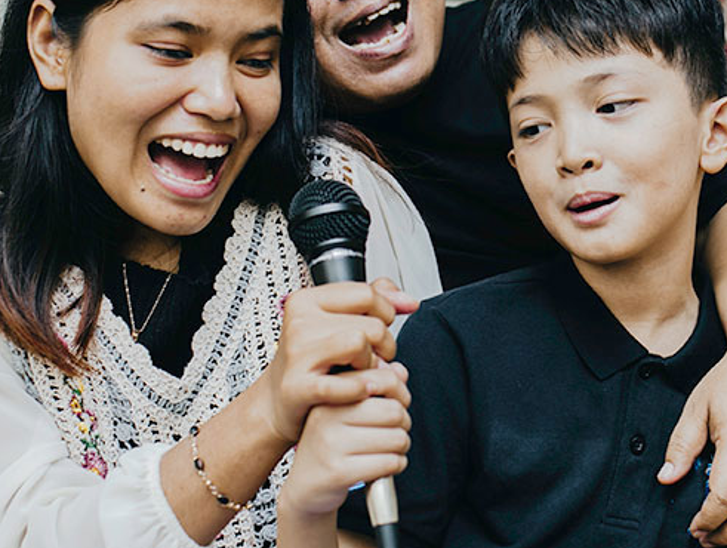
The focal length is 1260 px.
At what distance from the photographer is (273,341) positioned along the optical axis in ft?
4.34

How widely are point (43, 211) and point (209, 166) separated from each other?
172 millimetres

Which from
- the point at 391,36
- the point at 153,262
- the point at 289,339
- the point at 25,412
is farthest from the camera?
the point at 391,36

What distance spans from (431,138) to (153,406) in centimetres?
69

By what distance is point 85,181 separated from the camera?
1.32m

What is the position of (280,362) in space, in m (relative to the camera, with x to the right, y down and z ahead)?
(-0.06, 0.07, 0.98)

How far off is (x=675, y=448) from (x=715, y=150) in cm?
33

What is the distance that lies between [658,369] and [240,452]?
45 cm

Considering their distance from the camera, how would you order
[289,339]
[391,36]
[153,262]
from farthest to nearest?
[391,36], [153,262], [289,339]

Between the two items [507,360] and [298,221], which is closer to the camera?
[298,221]

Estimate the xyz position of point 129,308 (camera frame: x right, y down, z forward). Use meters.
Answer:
(-0.24, 0.03, 1.32)

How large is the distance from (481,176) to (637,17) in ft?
1.68

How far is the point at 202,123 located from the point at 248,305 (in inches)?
8.2

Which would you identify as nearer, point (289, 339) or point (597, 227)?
point (289, 339)

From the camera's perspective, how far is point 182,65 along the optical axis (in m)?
1.22

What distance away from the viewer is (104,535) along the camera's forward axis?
1.03m

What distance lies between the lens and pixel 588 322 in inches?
49.6

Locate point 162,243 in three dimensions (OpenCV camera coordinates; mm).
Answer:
(-215, -33, 1367)

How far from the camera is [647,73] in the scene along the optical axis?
1.23 metres

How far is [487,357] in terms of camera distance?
4.02ft

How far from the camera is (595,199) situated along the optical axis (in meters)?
1.21

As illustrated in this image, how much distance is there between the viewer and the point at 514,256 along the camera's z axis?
1.75 meters

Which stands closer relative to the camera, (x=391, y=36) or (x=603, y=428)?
(x=603, y=428)
